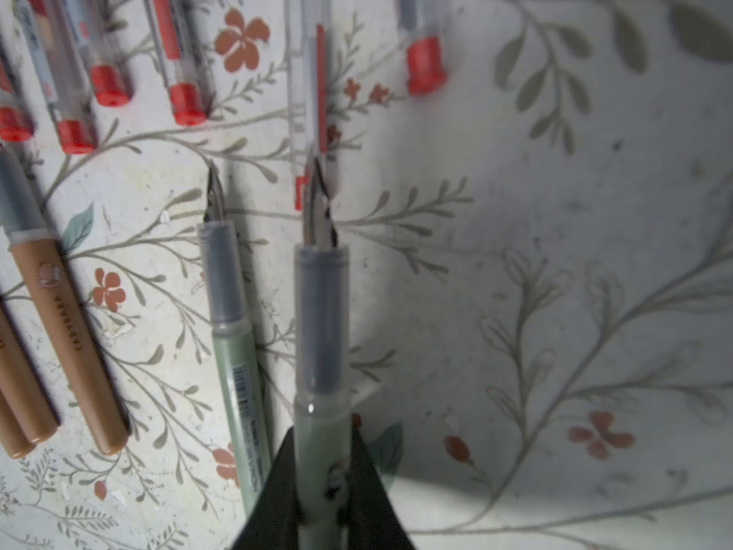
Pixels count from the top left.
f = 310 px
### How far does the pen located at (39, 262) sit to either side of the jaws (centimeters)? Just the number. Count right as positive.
-10.0

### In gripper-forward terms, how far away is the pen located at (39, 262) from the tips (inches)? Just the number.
1.3

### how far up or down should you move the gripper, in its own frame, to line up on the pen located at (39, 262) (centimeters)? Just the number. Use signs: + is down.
-4.2

